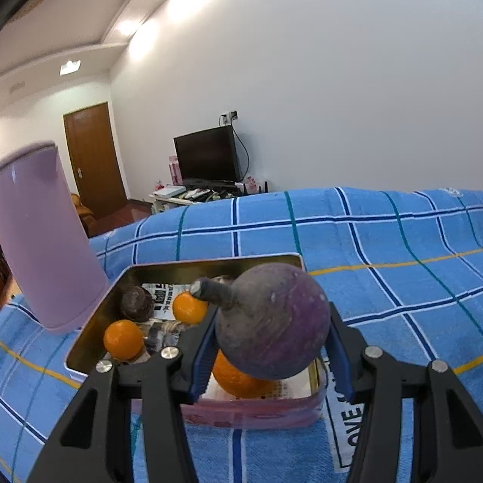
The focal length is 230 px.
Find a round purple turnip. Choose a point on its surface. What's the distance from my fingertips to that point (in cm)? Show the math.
Where the fingertips would meet: pixel (271, 309), depth ≈ 13.1 cm
Round purple turnip: pixel (274, 314), depth ≈ 8.7 cm
Forward = object depth − fingertip depth = 8.7 − 13.1 = -4.4 cm
Right of the fingertips ≈ 0.1 cm
Down from the fingertips ≈ -1.0 cm
Total distance = √(forward² + right² + down²) = √((-4.4)² + 0.1² + (-1.0)²) = 4.5 cm
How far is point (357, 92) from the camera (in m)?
1.014
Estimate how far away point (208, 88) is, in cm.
157.9
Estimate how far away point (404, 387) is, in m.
0.066
